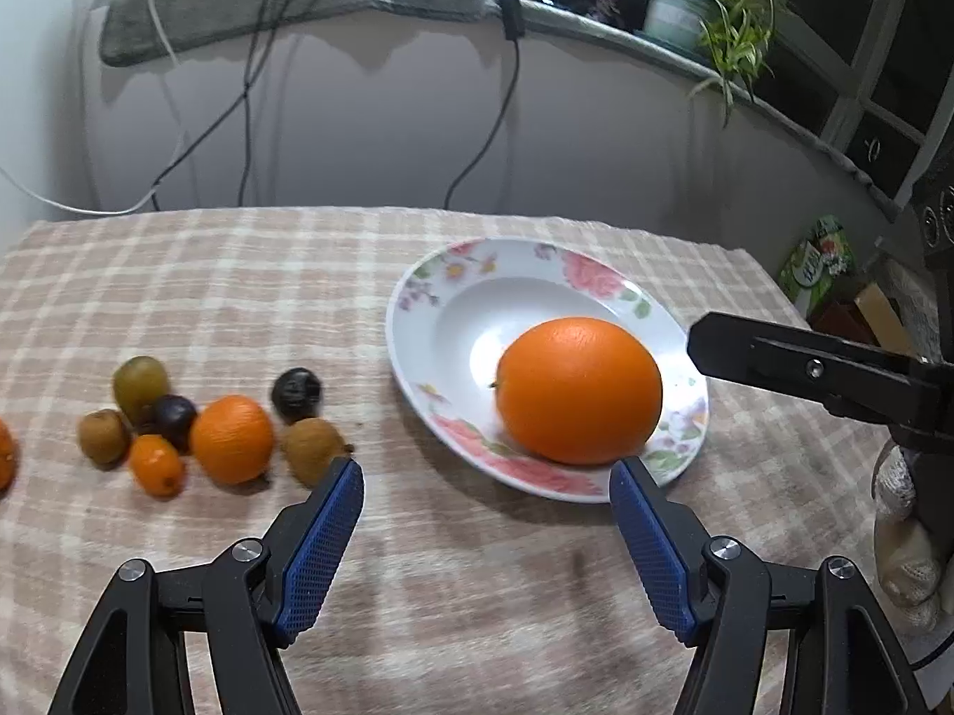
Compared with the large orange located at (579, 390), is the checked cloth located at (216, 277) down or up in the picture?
up
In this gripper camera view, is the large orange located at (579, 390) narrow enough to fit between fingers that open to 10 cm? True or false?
true
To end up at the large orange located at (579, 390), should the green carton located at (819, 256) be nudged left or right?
left
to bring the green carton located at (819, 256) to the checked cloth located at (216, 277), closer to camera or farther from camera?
closer
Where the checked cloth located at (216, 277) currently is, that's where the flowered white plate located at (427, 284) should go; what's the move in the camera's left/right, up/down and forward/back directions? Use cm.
left 14 cm, up 1 cm and forward 0 cm
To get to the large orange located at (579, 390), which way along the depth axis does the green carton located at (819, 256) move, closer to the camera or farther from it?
closer
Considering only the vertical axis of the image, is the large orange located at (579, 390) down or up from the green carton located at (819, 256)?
down
